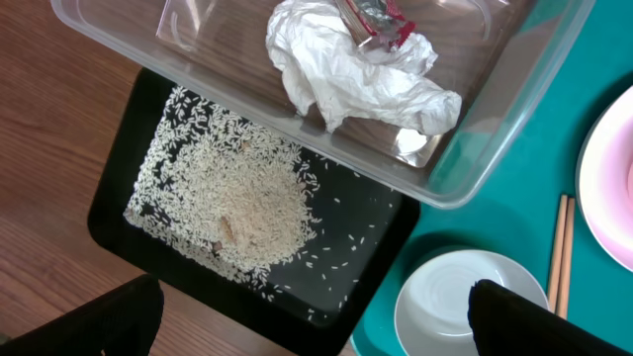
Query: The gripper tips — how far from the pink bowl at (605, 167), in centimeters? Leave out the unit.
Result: 29.3
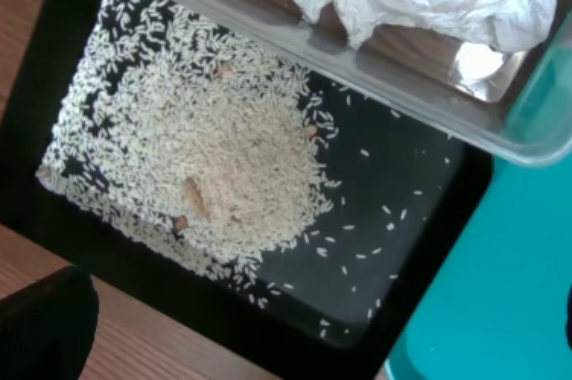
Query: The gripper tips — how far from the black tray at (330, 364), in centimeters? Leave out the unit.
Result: 25.8
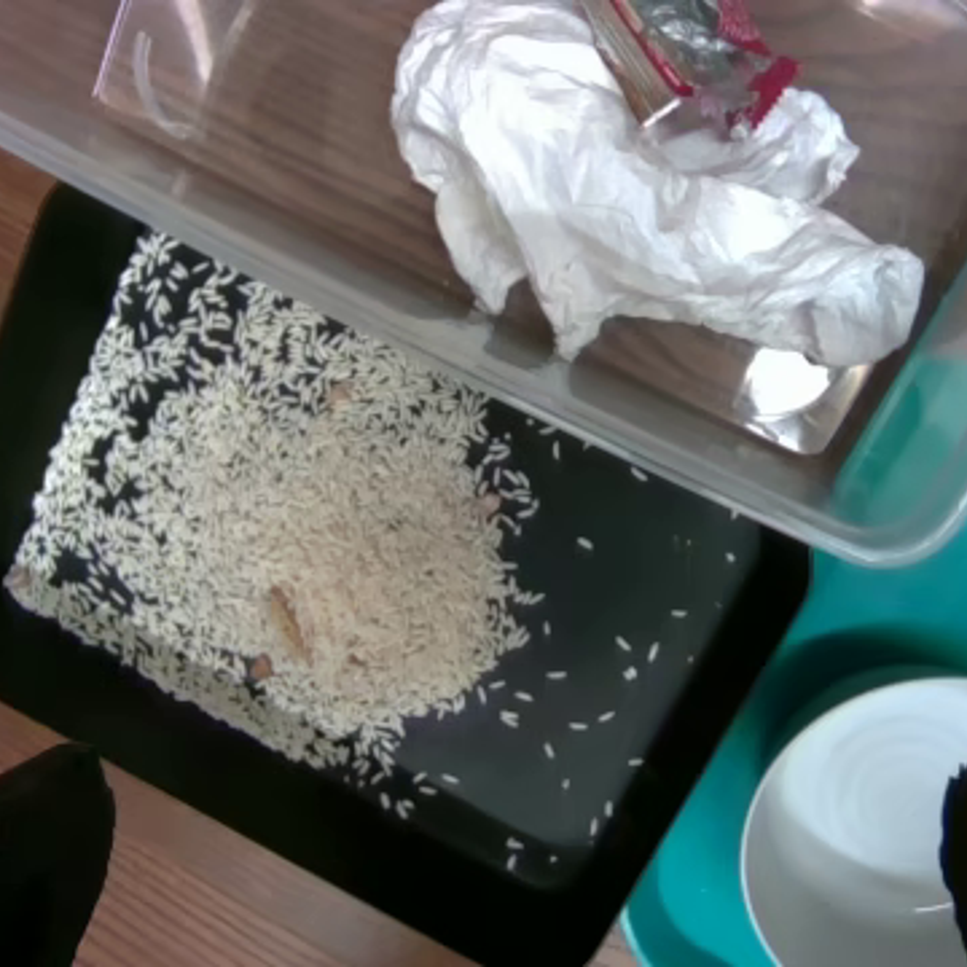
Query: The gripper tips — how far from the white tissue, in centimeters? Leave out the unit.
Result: 18.4
